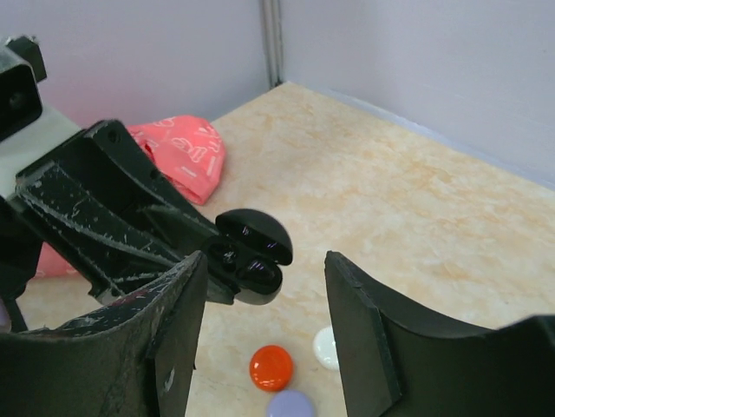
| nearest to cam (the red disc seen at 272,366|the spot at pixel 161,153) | The red disc seen at 272,366 |
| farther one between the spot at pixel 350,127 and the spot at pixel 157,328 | The spot at pixel 350,127 |
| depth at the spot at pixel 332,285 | 132 millimeters |
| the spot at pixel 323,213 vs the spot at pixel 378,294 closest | The spot at pixel 378,294 |
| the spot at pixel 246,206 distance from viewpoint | 568 millimeters |
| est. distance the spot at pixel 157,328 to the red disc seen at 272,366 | 321 millimeters |
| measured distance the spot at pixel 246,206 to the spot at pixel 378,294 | 482 millimeters |
